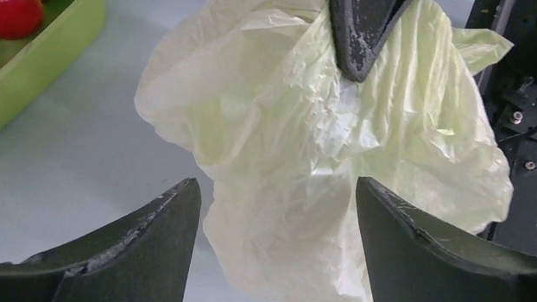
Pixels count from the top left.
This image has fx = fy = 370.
**Question:** Would pushing the red apple at 3,4 toward the gripper mean moving it leftward in the camera's view?
**Answer:** No.

**Question:** Suppose a sheet of paper hides the photo's left half. Would most of the red apple at 3,4 be hidden?
**Answer:** Yes.

